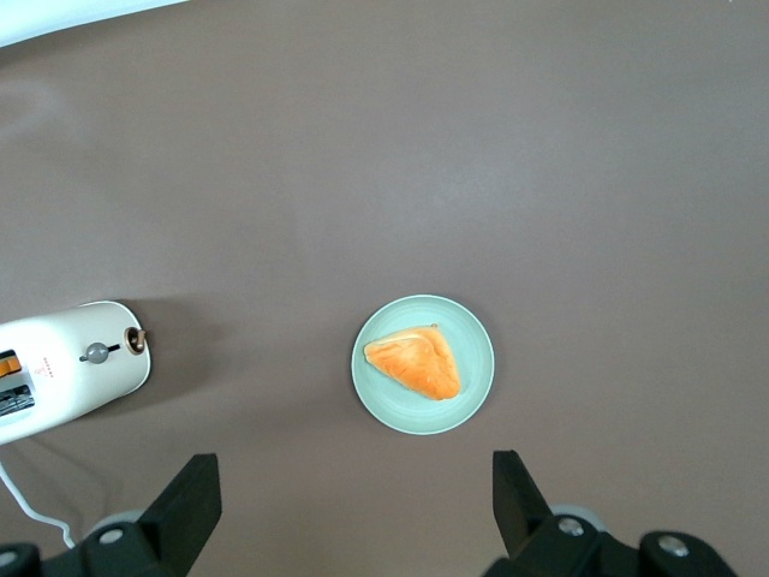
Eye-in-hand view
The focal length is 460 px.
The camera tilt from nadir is 4°.
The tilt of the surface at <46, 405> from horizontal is 3°.
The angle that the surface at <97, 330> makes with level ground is 89°.
